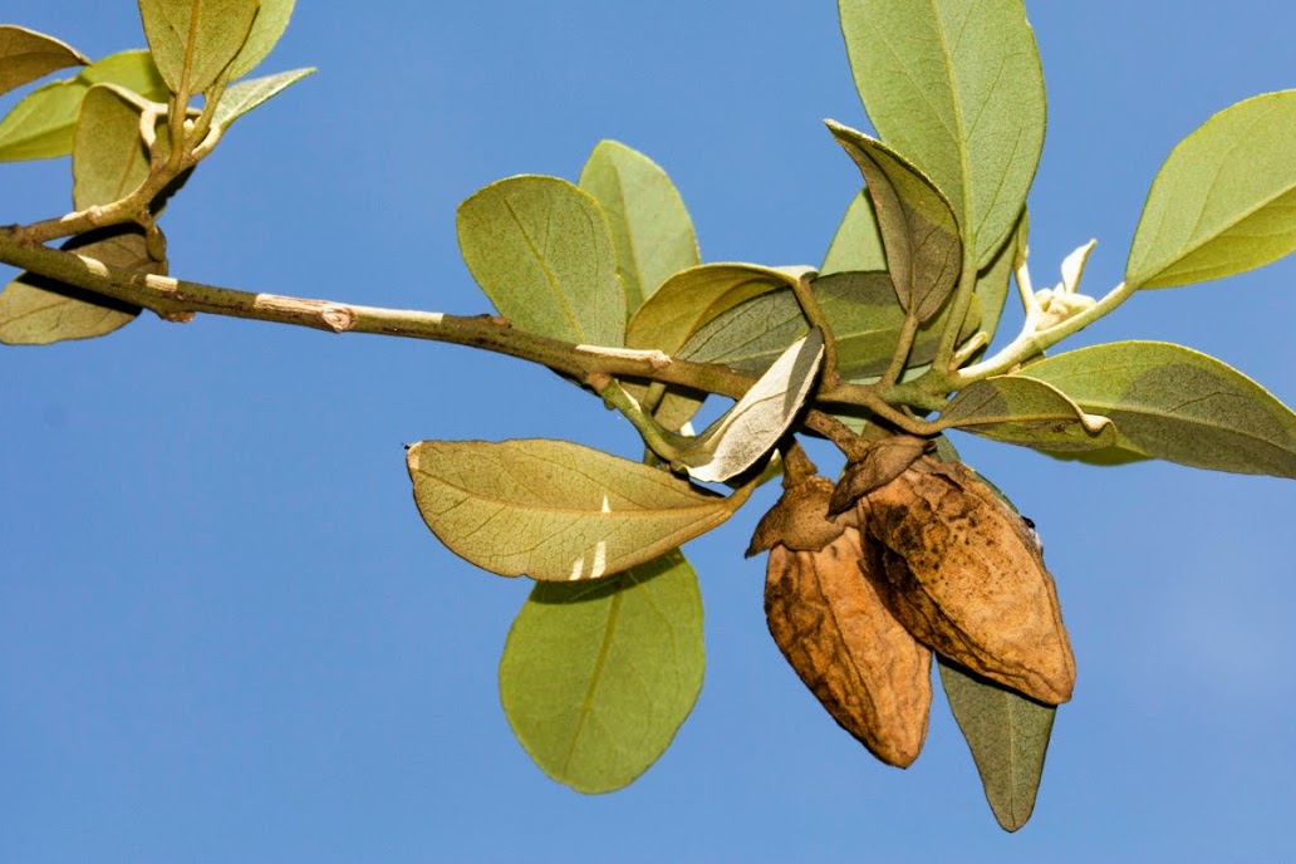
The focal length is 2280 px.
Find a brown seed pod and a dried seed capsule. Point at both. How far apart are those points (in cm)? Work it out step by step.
Brown seed pod: at (968, 579), depth ≈ 23.0 cm
Dried seed capsule: at (842, 626), depth ≈ 23.9 cm
Gap across the image ≈ 1.4 cm
Depth gap = 23.9 - 23.0 = 0.9 cm
Total distance = sqrt(gap across the image^2 + depth gap^2) = sqrt(1.4^2 + 0.9^2) = 1.7 cm
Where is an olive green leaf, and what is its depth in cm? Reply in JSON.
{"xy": [942, 49], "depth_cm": 24.0}
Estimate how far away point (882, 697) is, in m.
0.24
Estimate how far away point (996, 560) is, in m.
0.23
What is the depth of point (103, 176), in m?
0.27
